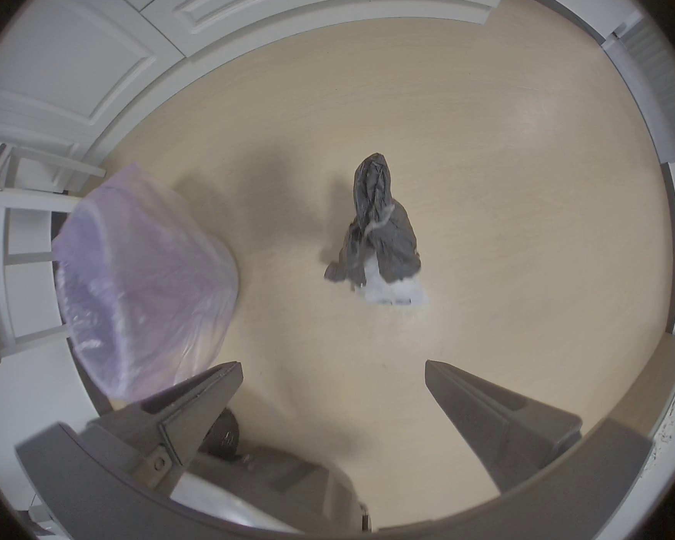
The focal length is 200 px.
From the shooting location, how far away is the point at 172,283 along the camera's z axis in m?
0.159

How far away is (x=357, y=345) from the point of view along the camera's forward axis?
13.44 inches

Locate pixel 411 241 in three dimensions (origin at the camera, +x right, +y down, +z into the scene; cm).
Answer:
(7.3, -2.8, 18.8)

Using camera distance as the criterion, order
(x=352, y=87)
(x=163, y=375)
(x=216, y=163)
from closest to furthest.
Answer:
(x=163, y=375)
(x=352, y=87)
(x=216, y=163)

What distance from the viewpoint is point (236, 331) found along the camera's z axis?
1.195 feet

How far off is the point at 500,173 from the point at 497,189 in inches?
1.44

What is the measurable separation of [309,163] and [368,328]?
30.7 centimetres

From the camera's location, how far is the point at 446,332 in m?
0.326

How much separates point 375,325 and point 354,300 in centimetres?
5.7

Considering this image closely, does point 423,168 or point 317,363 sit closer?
point 423,168

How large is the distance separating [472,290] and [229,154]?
1.750ft

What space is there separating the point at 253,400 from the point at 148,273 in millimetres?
377

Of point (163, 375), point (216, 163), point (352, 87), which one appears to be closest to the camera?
point (163, 375)

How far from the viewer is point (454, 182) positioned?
0.988ft

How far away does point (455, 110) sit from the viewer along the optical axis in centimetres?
28.5

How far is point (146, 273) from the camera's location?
13.0 cm

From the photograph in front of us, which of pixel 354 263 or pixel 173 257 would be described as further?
pixel 354 263

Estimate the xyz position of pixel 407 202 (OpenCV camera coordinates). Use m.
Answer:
(0.117, -0.111, 0.313)

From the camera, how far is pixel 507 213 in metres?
0.296

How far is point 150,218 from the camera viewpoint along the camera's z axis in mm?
143

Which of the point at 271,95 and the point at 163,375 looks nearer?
the point at 163,375

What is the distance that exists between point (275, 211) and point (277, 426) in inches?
18.53

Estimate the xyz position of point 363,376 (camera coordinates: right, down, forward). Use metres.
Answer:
(0.049, 0.199, 0.346)
